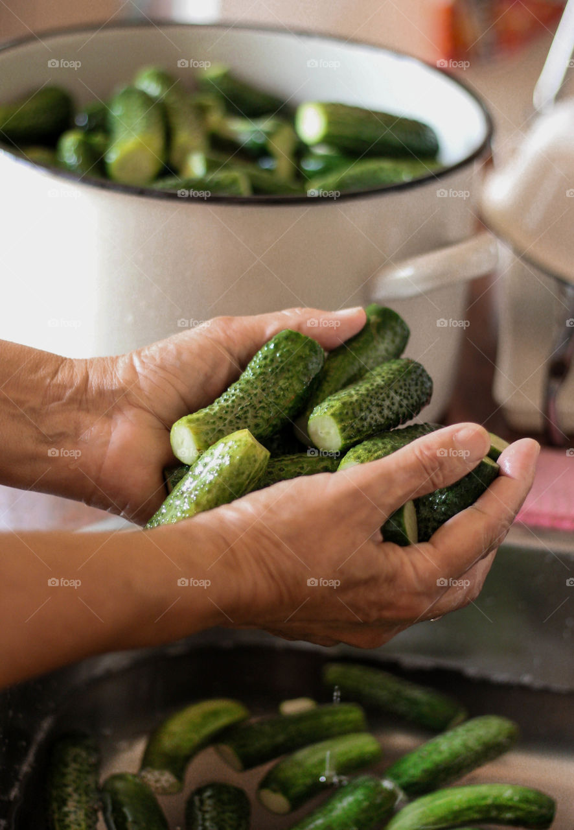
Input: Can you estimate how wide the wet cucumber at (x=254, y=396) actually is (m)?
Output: 0.035 m
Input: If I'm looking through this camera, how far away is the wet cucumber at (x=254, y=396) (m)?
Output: It's 0.671 m away.
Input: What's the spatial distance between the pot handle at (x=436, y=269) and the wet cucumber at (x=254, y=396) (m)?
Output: Somewhere around 0.153 m.
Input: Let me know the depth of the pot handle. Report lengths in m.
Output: I'd say 0.753 m.
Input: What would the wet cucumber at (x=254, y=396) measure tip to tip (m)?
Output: It's about 0.096 m long.
